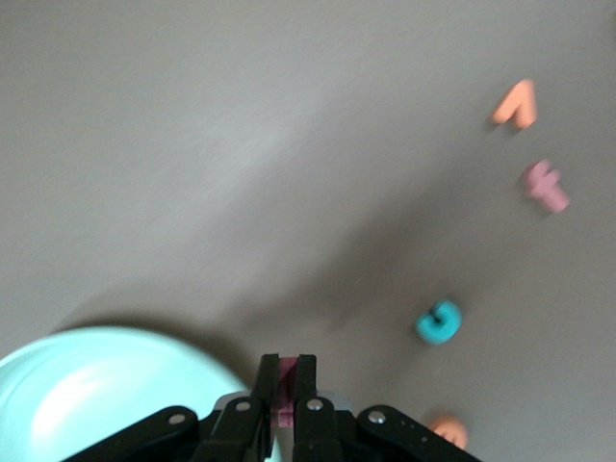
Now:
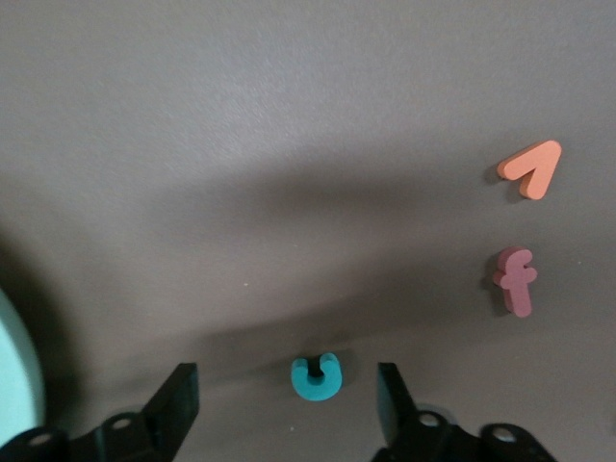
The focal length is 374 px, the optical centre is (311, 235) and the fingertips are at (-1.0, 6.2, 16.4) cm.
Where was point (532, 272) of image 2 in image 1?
[556, 173]
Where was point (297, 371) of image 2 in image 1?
[422, 324]
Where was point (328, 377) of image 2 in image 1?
[447, 317]
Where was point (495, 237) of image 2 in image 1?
[514, 164]
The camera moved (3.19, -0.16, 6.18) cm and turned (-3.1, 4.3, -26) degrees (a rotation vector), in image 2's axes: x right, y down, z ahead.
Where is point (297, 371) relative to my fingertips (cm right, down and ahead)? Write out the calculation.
In image 1: (422, 324)
Lens distortion: small
With the camera's turn undone = (422, 324) rotated by (3.1, -4.3, 26) degrees = (348, 335)
Disparity in x = 348 - 297 = 51 px
Pixels from centre = 348 - 311 = 37 px
Depth = (focal length * move right - pixels from centre * move ahead) / disparity = (374 * 3.19 - 37 * 6.18) / 51 = (1193.06 - 228.66) / 51 = 964.4 / 51 = 18.9 cm
Right of the camera = (x - centre x) * depth / focal length = (297 - 311) * 18.9 / 374 = -0.7 cm
Down from the camera = (y - centre y) * depth / focal length = (371 - 235) * 18.9 / 374 = 6.9 cm
Offset = (right, down, depth) - fingertips = (-0.7, 6.9, 18.9) - (-1.0, 6.2, 16.4) = (0.3, 0.7, 2.5) cm
Between the fingers? no
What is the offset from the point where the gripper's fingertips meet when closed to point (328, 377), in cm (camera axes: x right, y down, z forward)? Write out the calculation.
In image 1: (447, 317)
Lens distortion: small
With the camera's turn undone = (447, 317) rotated by (3.1, -4.3, 26) degrees = (372, 339)
Disparity in x = 372 - 328 = 44 px
Pixels from centre = 372 - 311 = 61 px
Depth = (focal length * move right - pixels from centre * move ahead) / disparity = (374 * 3.19 - 61 * 6.18) / 44 = (1193.06 - 376.98) / 44 = 816.08 / 44 = 18.5 cm
Right of the camera = (x - centre x) * depth / focal length = (328 - 311) * 18.5 / 374 = 0.8 cm
Down from the camera = (y - centre y) * depth / focal length = (377 - 235) * 18.5 / 374 = 7.0 cm
Offset = (right, down, depth) - fingertips = (0.8, 7.0, 18.5) - (-1.0, 6.2, 16.4) = (1.8, 0.8, 2.1) cm
Between the fingers? no
